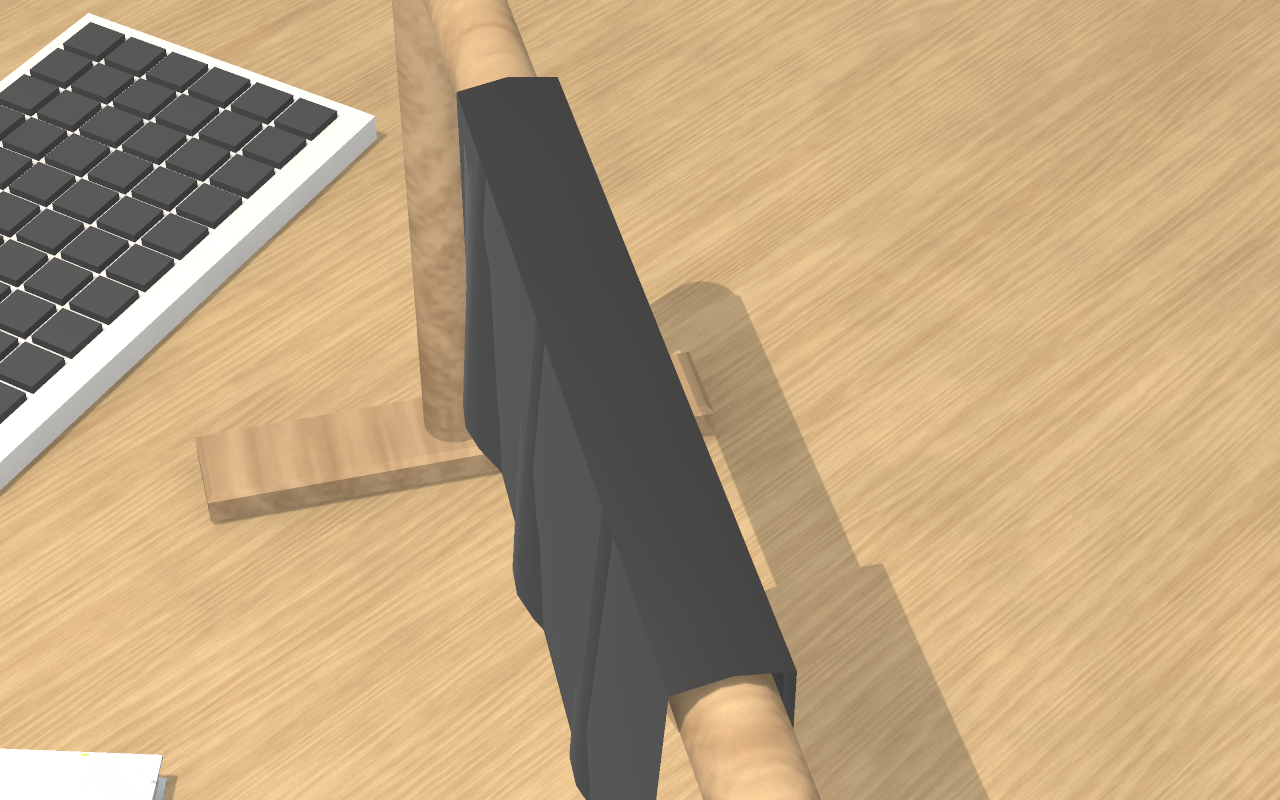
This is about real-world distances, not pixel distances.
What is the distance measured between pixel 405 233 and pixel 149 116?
0.10 meters

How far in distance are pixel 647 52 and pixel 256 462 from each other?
26.4 centimetres

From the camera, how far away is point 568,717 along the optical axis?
56.5cm

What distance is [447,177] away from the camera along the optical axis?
73.8 cm

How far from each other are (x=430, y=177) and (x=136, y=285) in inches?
6.39

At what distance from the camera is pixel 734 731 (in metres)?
0.46

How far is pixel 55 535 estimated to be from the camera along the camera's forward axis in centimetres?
79.4

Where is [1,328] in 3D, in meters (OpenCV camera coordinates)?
(-0.207, -0.023, 0.843)

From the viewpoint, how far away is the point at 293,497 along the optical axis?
0.80 m

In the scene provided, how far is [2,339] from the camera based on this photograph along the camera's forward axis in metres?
0.83

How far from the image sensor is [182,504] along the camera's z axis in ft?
2.64

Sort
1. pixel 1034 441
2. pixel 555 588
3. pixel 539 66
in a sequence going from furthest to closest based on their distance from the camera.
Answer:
pixel 539 66 → pixel 1034 441 → pixel 555 588

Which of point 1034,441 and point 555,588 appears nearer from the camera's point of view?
point 555,588

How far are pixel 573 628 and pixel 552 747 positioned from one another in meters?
0.20

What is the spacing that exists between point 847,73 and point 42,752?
1.357 feet

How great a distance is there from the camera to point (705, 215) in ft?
2.98

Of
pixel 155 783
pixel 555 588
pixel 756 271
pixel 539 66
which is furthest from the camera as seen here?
pixel 539 66

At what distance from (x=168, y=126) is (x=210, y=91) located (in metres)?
0.02

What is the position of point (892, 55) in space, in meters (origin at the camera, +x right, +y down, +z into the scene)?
(0.095, -0.130, 0.980)

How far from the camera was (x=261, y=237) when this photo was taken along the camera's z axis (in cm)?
89.1

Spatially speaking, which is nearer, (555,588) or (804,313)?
(555,588)

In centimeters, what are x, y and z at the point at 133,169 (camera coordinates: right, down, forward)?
(-17.5, -8.0, 90.1)
